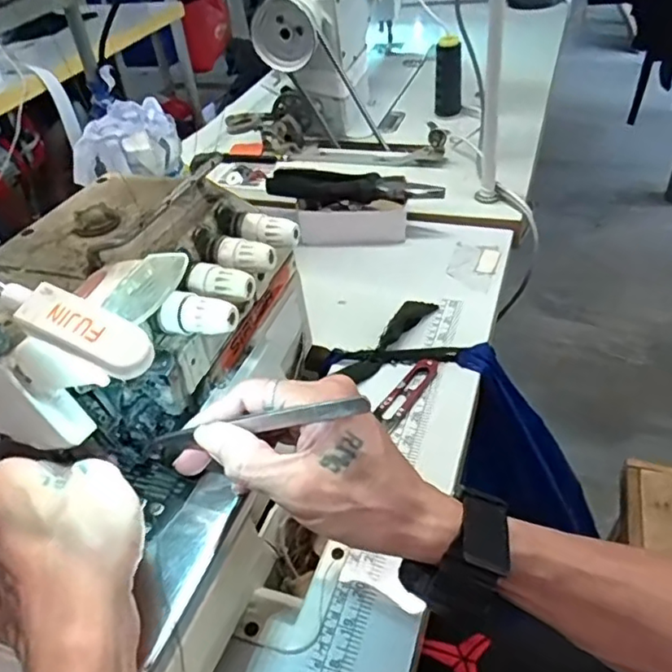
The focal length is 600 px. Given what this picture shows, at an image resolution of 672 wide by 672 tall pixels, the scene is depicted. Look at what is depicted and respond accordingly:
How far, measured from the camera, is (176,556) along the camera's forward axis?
311 mm

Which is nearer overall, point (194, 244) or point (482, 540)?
point (482, 540)

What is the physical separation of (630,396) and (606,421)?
0.107 m

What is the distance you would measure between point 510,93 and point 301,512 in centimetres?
88.2

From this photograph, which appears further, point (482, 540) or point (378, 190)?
point (378, 190)

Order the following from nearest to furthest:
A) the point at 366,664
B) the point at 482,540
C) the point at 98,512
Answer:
the point at 98,512 < the point at 482,540 < the point at 366,664

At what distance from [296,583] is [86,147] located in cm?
52.7

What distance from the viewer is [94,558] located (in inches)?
9.00

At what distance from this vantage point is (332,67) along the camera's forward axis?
2.781 ft

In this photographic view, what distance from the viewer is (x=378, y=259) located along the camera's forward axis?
0.686 meters

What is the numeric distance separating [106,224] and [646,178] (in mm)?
2518

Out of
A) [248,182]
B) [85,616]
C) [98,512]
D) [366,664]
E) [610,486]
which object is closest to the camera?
[85,616]

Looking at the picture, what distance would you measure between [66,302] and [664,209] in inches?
95.83

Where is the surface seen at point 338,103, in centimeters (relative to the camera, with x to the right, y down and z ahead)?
(0.3, -35.4, 91.4)

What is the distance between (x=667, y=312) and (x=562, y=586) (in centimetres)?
161.7

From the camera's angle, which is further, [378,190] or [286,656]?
[378,190]

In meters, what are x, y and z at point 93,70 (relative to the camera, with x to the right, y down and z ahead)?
(-0.277, -0.303, 0.683)

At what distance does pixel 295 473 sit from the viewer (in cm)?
28.9

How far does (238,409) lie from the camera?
31.2cm

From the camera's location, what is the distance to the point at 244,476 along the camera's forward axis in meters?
0.290

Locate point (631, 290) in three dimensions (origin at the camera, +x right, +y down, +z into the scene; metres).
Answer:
(0.864, -0.132, 1.752)

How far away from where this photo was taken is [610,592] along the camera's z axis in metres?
0.303

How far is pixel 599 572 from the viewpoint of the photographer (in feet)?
0.995
